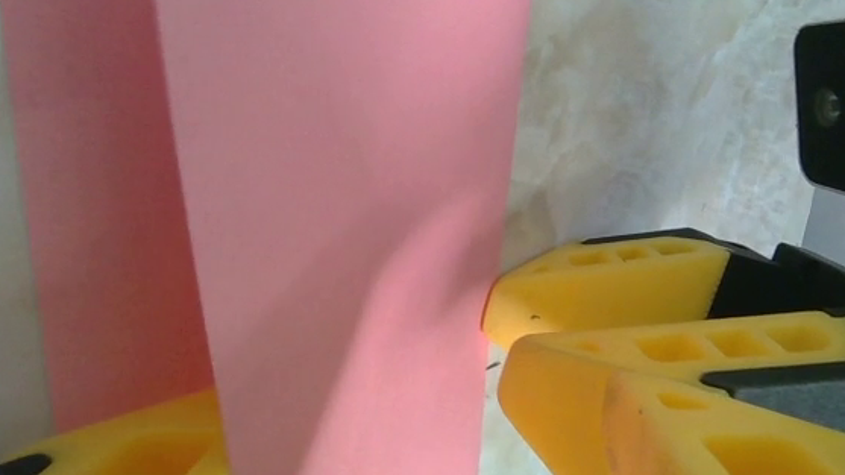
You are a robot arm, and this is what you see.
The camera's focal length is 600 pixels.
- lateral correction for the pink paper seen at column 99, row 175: Left
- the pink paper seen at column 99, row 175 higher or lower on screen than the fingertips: Higher
